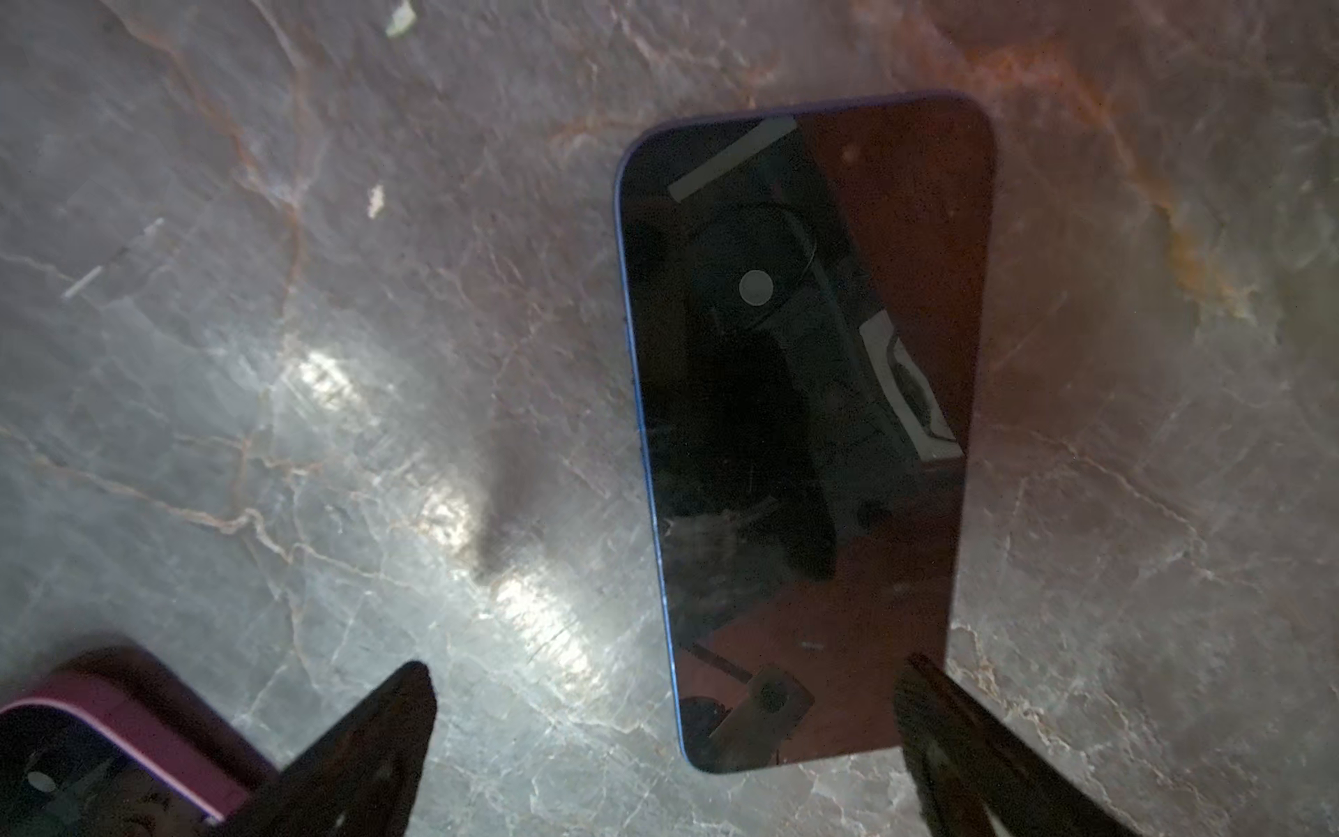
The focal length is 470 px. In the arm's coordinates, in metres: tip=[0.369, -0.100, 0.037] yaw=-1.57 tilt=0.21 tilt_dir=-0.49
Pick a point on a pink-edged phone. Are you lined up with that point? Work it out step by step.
Pink-edged phone: at (164, 786)
Where the gripper would land: (659, 623)
Error right in the picture ≈ -0.118 m
Error up in the picture ≈ -0.034 m
Picture right, in the arm's axes = (cos(yaw), sin(yaw)) = (cos(-1.57), sin(-1.57)) = (0.001, -1.000)
Picture up, in the arm's axes = (-sin(yaw), cos(yaw)) = (1.000, 0.001)
Move = error right * picture right + error up * picture up = -0.118 * (0.001, -1.000) + (-0.034) * (1.000, 0.001) = (-0.034, 0.118) m
Target = tip + move = (0.369, -0.100) + (-0.034, 0.118) = (0.335, 0.018) m
Length of the move = sqrt((-0.034)^2 + 0.118^2) = 0.123 m
Lined up (within 0.02 m)? 0.123 >= 0.02, so no
